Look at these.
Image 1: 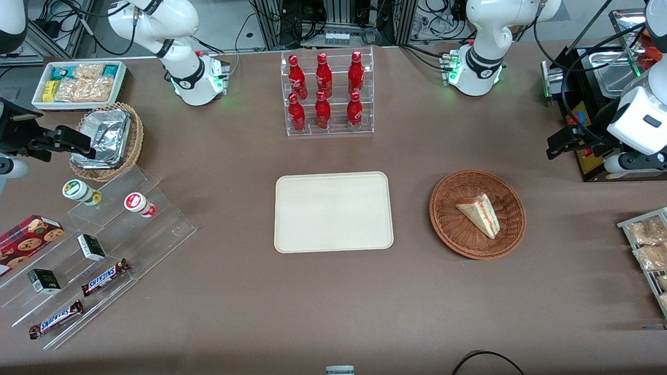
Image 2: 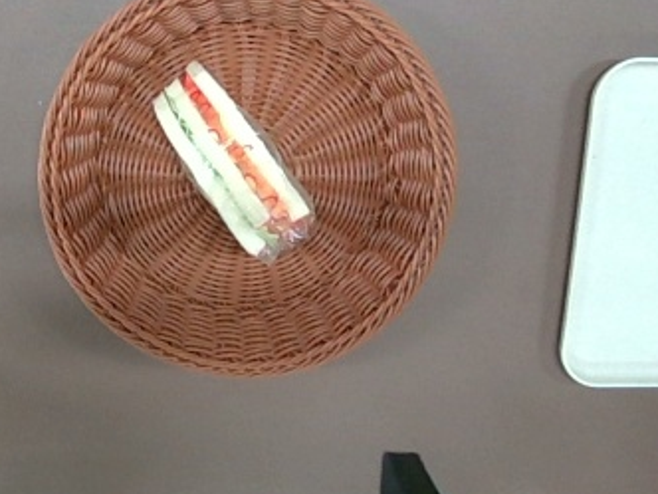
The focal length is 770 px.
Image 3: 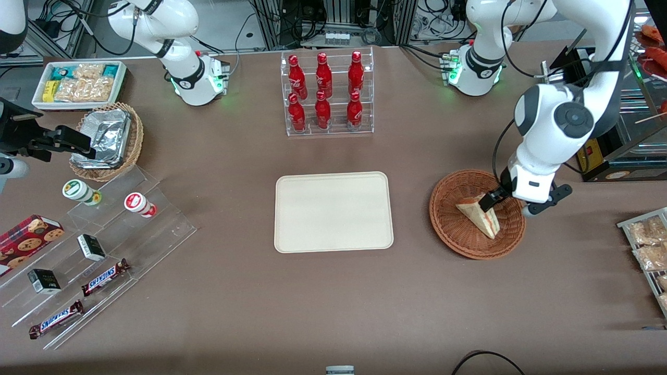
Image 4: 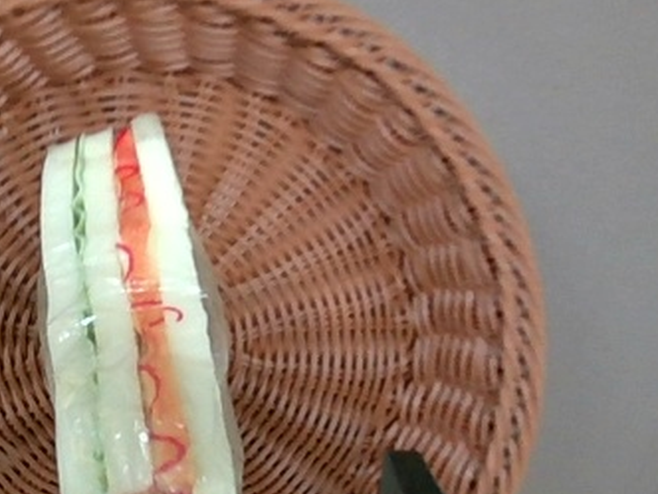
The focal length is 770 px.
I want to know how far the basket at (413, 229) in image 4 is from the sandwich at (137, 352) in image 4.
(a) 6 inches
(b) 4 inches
a
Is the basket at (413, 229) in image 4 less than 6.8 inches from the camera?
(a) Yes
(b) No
b
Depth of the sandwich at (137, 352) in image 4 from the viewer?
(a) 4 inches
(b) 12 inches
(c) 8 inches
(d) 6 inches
c
